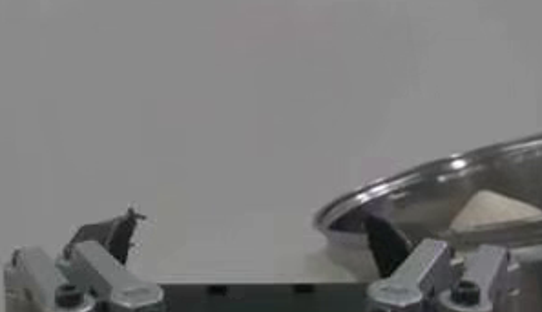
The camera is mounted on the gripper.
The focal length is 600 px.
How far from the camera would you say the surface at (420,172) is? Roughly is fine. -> 48 centimeters
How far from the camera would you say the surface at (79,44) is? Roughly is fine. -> 54 centimeters
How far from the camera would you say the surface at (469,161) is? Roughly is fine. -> 49 centimeters
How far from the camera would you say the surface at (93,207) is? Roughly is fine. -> 55 centimeters
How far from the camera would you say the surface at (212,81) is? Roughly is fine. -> 58 centimeters
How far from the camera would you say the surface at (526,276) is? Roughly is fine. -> 26 centimeters
